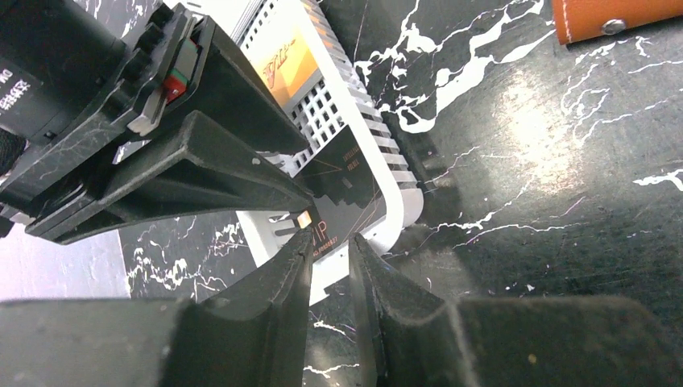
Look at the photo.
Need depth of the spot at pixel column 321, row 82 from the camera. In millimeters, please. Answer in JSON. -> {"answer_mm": 217}
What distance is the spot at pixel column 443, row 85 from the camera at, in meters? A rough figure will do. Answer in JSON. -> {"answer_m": 0.16}
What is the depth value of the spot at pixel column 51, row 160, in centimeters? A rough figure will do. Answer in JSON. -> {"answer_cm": 13}
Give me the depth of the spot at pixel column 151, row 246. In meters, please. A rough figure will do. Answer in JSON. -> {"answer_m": 0.43}
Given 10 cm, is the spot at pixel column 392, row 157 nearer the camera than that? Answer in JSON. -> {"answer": false}
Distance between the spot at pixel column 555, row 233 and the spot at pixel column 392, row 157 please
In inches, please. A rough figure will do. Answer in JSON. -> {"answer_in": 3}
